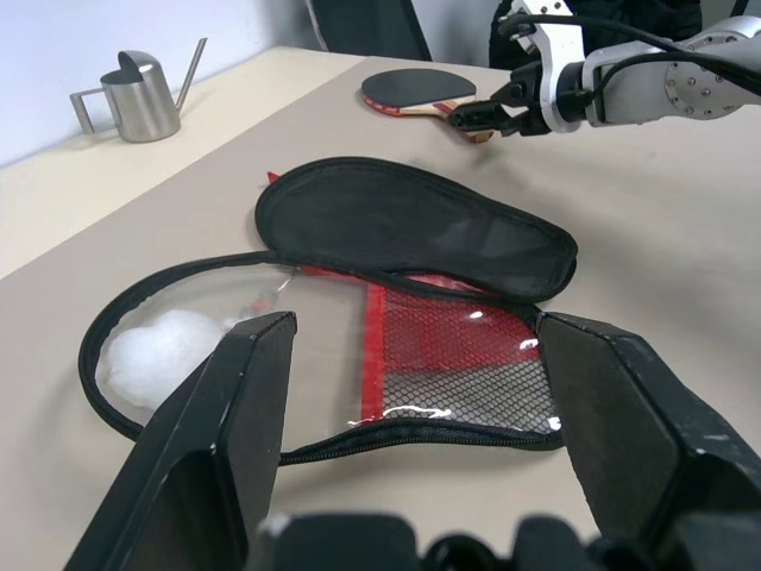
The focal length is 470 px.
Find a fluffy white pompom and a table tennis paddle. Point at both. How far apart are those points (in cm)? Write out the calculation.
Fluffy white pompom: pixel (155, 357), depth ≈ 24.1 cm
Table tennis paddle: pixel (397, 92), depth ≈ 60.6 cm
Offset in the image plane ≈ 32.2 cm
Depth offset = 60.6 − 24.1 = 36.5 cm
Total distance = √(offset in the image plane² + depth offset²) = √(32.2² + 36.5²) = 48.7 cm
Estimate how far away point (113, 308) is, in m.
0.300
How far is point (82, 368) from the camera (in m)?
0.261
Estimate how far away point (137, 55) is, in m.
0.524
